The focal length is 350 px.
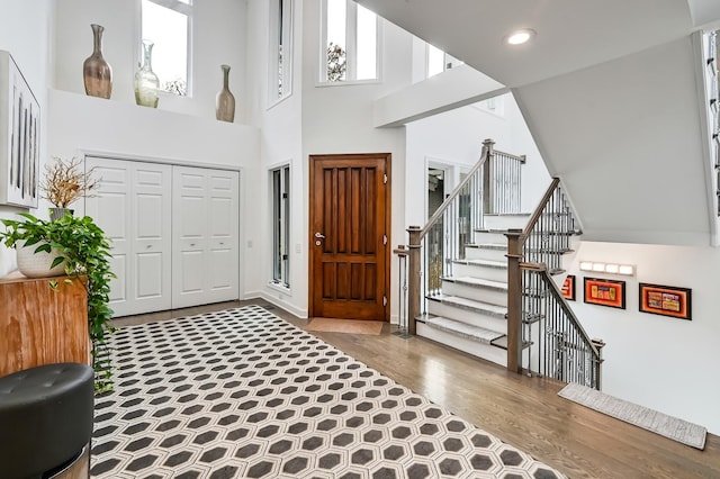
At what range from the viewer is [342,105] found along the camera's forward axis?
4.68 metres

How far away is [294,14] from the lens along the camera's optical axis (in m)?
4.84

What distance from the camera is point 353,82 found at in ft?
15.2

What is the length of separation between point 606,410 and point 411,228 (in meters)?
2.42

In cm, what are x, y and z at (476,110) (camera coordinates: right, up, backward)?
(192, 213, -576)

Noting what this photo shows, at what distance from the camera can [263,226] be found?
18.7 feet

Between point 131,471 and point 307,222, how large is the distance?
331cm

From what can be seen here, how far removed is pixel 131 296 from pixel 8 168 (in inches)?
122

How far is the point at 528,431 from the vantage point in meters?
2.21

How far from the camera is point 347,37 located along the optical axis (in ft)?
15.7

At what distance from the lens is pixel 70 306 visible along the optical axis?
215cm

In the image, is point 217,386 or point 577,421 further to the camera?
point 217,386

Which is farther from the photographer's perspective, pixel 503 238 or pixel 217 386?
pixel 503 238

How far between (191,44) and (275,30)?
1.35m

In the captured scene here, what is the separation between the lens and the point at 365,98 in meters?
4.62

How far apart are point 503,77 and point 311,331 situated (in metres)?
3.24

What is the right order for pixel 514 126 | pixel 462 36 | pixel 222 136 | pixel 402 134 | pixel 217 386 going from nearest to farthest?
pixel 462 36, pixel 217 386, pixel 402 134, pixel 222 136, pixel 514 126

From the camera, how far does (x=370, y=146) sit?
15.1ft

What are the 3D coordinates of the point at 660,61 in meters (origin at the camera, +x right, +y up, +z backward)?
(1.91, 1.13, -2.22)

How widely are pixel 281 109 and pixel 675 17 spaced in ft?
14.5

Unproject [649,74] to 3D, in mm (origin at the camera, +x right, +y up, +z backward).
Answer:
(1930, 1098, -2324)

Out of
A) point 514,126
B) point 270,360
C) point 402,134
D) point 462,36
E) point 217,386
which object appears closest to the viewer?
point 462,36

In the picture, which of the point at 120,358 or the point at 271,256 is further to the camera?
the point at 271,256
